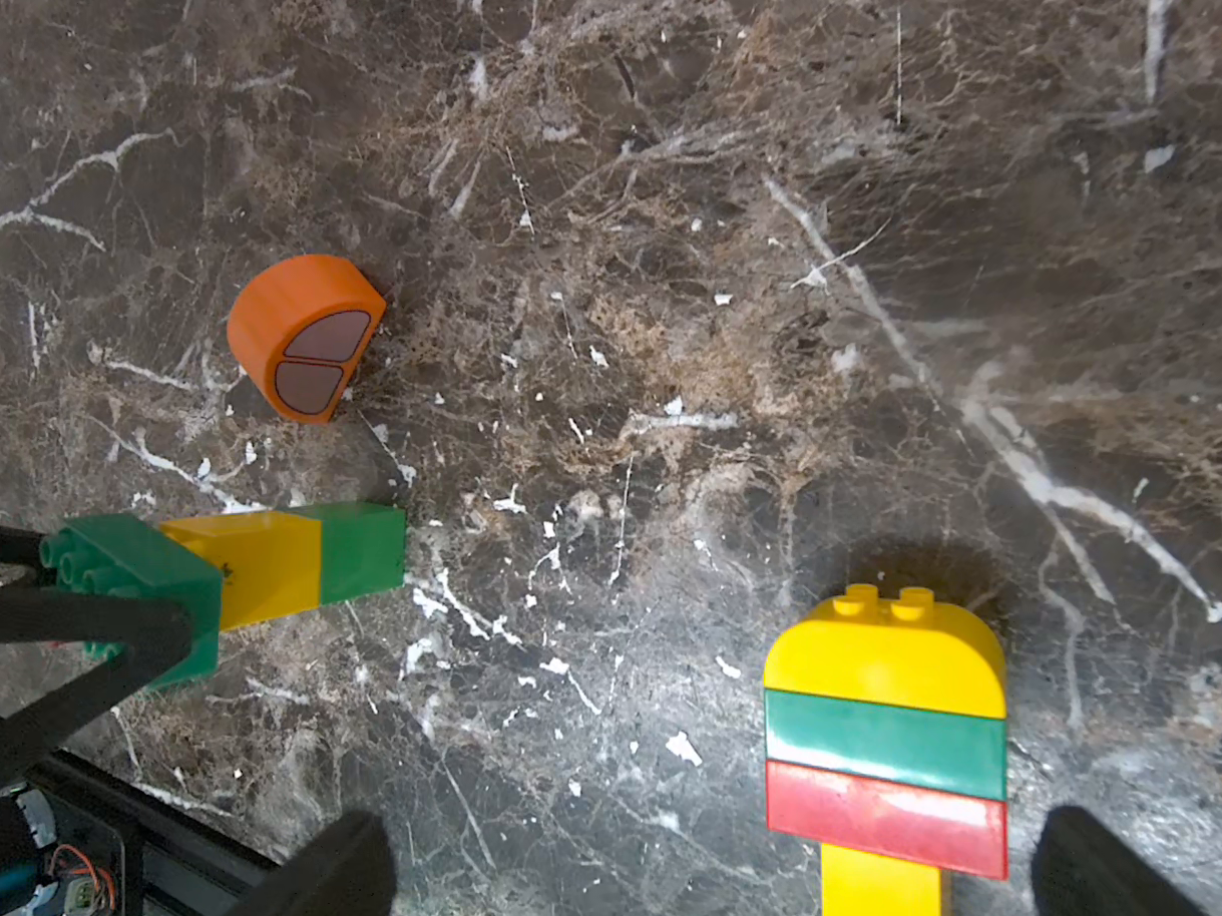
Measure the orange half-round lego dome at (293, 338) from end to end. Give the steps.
Real size ≈ 6.1 cm
Edges: (265, 396), (334, 257)
Size in pixels = √((334 − 265)² + (396 − 257)²) = 155 px
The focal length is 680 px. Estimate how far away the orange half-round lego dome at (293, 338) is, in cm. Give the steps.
Depth = focal length × real size / size in pixels = 680 × 6.1 / 155 = 26.8 cm
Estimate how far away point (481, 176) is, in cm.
26.8
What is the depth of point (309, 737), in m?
0.324
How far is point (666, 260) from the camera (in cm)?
23.6
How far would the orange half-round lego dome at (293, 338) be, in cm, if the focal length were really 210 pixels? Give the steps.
Depth = focal length × real size / size in pixels = 210 × 6.1 / 155 = 8.3 cm
